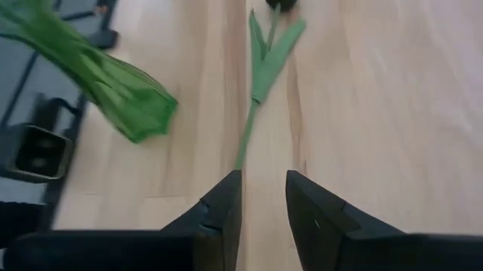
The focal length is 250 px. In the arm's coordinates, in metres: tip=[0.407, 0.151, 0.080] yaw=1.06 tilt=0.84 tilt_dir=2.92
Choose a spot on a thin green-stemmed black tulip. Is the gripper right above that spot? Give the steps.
Thin green-stemmed black tulip: at (259, 75)
Spot straight below the gripper: (290, 207)
Error right in the image ≈ -0.016 m
Error up in the image ≈ 0.117 m
Image right, in the arm's axes = (cos(yaw), sin(yaw)) = (cos(1.06), sin(1.06)) = (0.489, 0.872)
Image up, in the arm's axes = (-sin(yaw), cos(yaw)) = (-0.872, 0.489)
Move = error right * image right + error up * image up = -0.016 * (0.489, 0.872) + 0.117 * (-0.872, 0.489) = (-0.110, 0.043) m
New position = tip + move = (0.407, 0.151) + (-0.110, 0.043) = (0.297, 0.194) m
Distance to move = sqrt((-0.110)^2 + 0.043^2) = 0.118 m
Lined up (within 0.02 m)? 0.118 >= 0.02, so no
